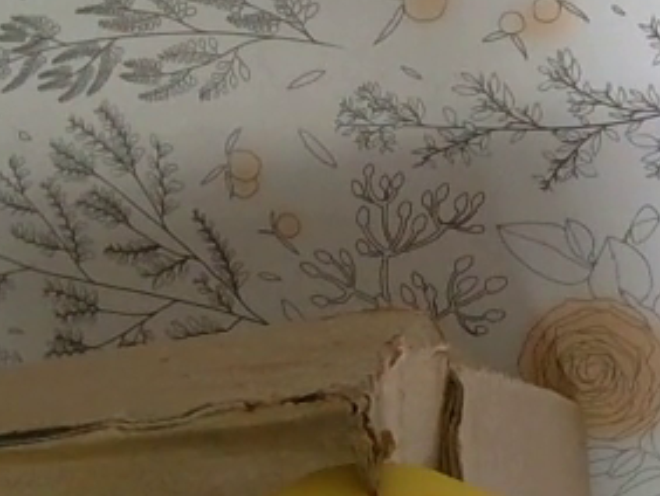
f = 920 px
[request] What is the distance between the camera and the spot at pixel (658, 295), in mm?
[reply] The camera is 227 millimeters from the spot at pixel (658, 295).
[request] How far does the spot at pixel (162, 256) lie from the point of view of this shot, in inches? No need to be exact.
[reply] I'd say 10 inches.
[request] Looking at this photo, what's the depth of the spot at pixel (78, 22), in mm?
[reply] Roughly 255 millimeters from the viewpoint.
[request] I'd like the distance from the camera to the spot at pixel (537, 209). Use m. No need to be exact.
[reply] I'd estimate 0.23 meters.
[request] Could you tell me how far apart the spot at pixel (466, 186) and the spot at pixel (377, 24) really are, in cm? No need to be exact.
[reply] ~5 centimeters
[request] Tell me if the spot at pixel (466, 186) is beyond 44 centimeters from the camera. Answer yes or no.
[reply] no
